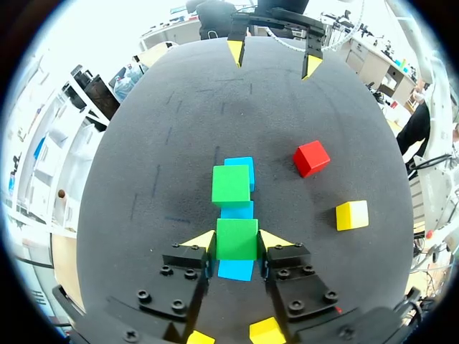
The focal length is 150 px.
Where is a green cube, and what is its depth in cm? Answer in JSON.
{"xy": [237, 239], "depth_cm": 9.7}
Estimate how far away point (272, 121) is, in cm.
21.2
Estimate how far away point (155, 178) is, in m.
0.192
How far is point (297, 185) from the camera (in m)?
0.172
